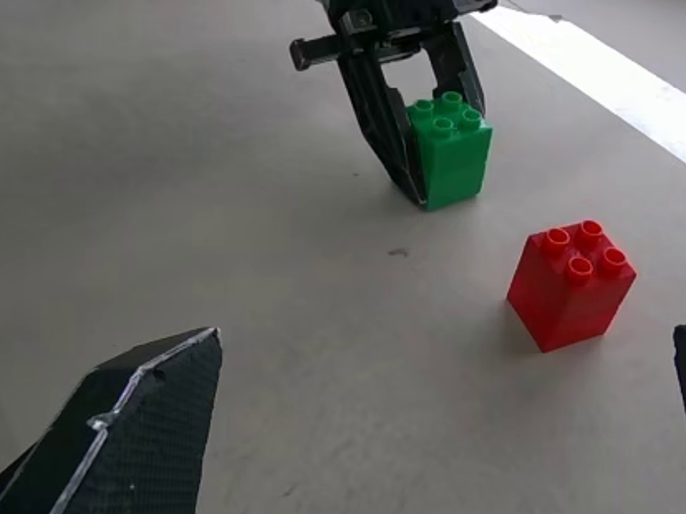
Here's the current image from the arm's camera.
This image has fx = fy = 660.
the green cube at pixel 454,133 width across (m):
0.03
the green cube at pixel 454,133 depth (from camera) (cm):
28
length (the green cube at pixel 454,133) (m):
0.05
